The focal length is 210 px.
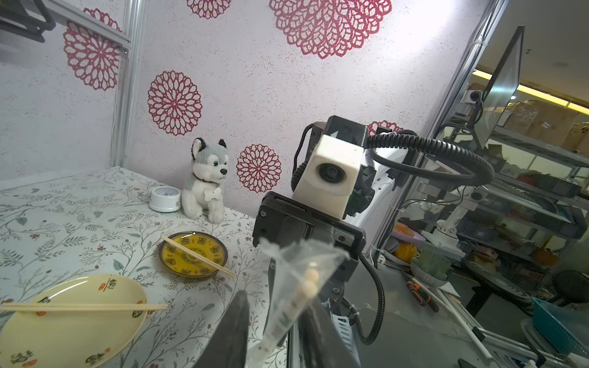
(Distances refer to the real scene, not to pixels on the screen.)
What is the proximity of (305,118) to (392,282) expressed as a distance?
23.27 inches

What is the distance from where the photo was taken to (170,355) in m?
0.29

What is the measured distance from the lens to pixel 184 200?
0.64m

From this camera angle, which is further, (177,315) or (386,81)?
(386,81)

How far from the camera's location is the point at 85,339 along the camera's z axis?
0.28 metres

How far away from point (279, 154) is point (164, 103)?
0.47 m

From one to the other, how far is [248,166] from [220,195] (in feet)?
0.57

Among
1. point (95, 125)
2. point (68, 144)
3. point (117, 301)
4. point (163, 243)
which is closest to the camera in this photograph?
point (117, 301)

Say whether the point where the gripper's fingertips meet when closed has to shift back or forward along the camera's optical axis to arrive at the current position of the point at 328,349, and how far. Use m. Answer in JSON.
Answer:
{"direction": "back", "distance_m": 0.034}

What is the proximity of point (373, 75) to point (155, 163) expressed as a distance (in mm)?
855

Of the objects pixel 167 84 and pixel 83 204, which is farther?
pixel 167 84

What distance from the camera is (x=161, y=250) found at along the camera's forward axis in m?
0.46

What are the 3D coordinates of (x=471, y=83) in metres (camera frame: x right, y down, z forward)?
(0.562, -0.270, 0.604)

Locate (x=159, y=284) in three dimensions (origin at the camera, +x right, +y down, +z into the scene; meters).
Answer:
(-0.228, 0.182, 0.390)

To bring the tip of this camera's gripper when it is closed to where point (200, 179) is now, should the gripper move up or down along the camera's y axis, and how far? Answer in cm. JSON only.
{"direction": "up", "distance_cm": 5.6}

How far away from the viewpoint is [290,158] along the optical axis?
752 mm

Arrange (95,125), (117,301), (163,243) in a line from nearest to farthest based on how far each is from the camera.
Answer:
(117,301), (163,243), (95,125)

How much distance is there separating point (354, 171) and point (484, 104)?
550 millimetres

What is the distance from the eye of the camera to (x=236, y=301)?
7.6cm

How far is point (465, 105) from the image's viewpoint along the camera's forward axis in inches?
23.80

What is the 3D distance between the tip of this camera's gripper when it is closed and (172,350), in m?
0.31

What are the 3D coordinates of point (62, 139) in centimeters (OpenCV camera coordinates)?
(-64.6, -12.0, 61.2)

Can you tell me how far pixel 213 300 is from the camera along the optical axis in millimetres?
398

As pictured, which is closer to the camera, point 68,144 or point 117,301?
point 117,301

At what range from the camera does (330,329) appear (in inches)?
2.71

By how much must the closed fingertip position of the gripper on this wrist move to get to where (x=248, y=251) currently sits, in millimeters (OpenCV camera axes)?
(-89, 134, 484)

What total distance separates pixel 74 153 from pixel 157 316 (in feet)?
2.08
